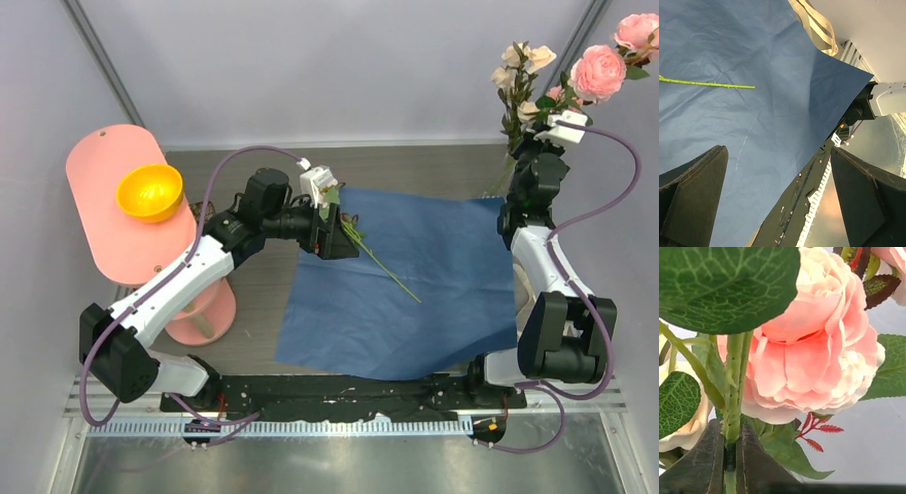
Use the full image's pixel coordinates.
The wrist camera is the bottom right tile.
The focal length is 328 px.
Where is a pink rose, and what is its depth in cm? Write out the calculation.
Pixel: (814, 351)
Endpoints: (775, 424), (857, 277)
Size in pixels = sqrt((857 - 775)^2 + (424 - 277)^2) = 168 px
True size ≈ 6.6 cm
Depth = focal length * true size / size in pixels = 328 * 6.6 / 168 = 12.9 cm
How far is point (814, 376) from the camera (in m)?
0.123
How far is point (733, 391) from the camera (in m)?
0.112
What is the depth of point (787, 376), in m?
0.124
